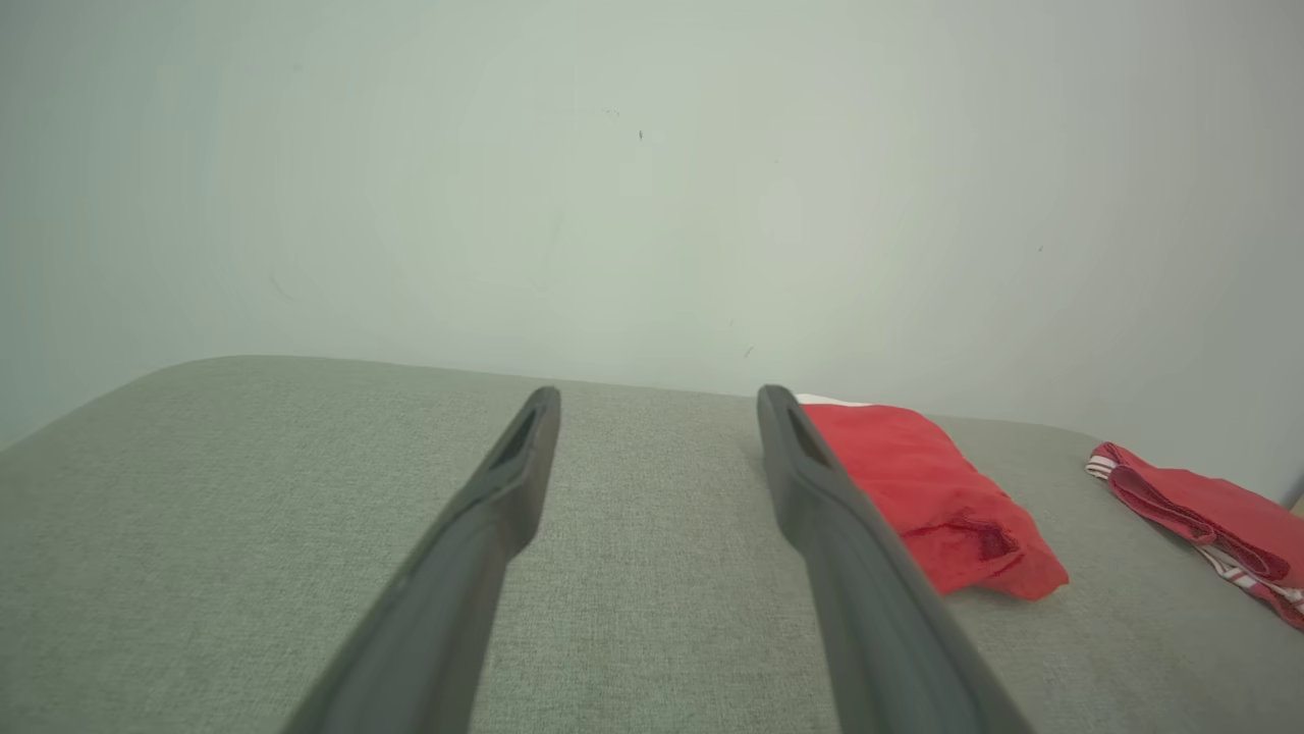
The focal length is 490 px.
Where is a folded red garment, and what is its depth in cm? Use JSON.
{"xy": [923, 495], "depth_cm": 28.9}
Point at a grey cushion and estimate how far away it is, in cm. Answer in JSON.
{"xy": [204, 529], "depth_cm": 25.9}
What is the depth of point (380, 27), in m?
0.486
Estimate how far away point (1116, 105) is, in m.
0.591
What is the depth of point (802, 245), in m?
0.626
